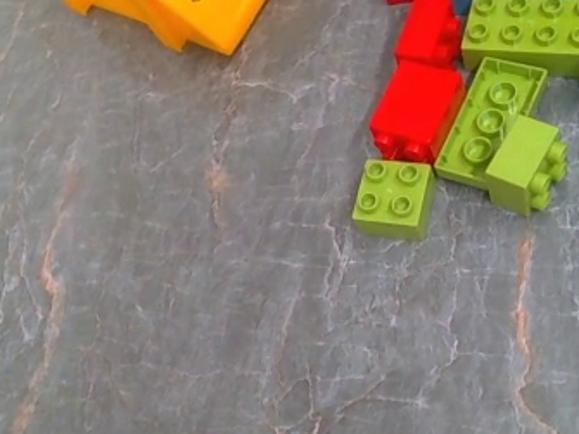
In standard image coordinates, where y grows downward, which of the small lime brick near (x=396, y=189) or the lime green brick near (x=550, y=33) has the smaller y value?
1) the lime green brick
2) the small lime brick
1)
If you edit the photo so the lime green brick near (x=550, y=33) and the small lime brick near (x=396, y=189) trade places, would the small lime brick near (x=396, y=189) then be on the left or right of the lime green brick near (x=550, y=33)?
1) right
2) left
1)
